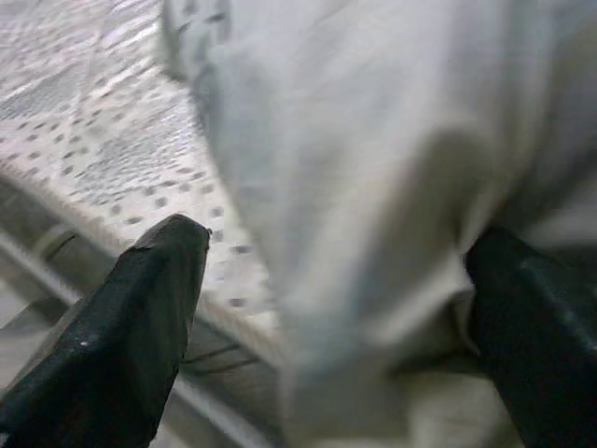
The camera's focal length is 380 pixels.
distance camera the spot at (442,287)
In centimeters, please. Number only.
7.8
What depth does the camera see the spot at (145,202) at in centimeters? Number only.
24.7
Does the spot at (224,336) lie farther from the camera than the spot at (494,55)? (yes/no)
Yes
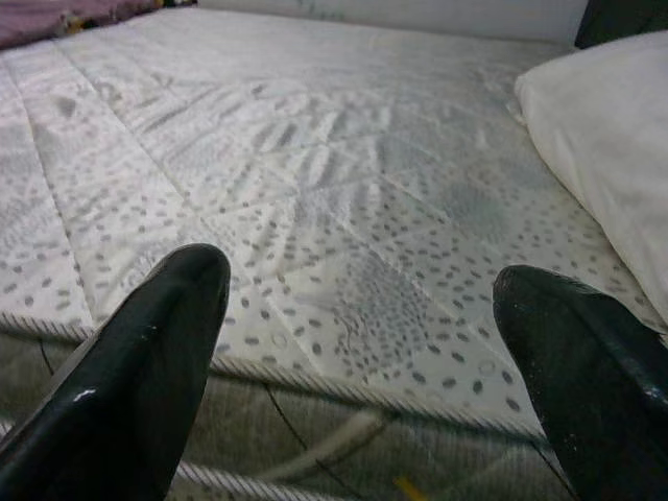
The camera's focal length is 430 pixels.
distance camera the spot at (517,425)
In centimeters, please. Number only.
22.5
What depth does the camera see the spot at (151,111) at in centimeters? Number only.
57.0
Does the spot at (301,258) lie farther from the camera than the spot at (8,333)? (yes/no)
Yes
